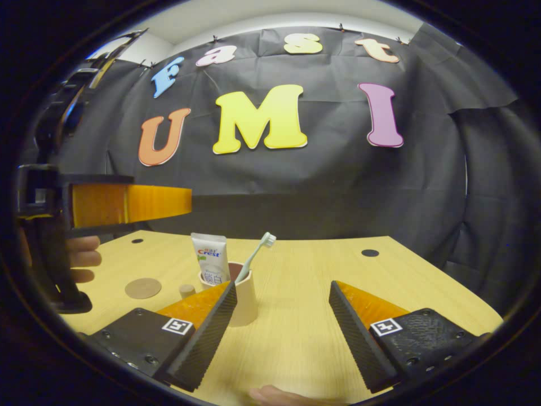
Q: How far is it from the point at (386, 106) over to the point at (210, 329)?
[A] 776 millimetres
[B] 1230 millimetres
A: [A] 776 millimetres
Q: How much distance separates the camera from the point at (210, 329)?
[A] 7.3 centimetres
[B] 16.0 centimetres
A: [A] 7.3 centimetres
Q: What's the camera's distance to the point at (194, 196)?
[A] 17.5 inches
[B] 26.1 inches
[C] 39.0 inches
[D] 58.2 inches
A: [B] 26.1 inches
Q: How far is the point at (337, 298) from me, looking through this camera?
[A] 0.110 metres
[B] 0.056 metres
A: [A] 0.110 metres
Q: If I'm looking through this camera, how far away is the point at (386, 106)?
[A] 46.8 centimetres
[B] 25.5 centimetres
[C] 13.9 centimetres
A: [A] 46.8 centimetres
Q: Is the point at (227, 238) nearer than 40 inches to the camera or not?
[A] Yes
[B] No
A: [A] Yes
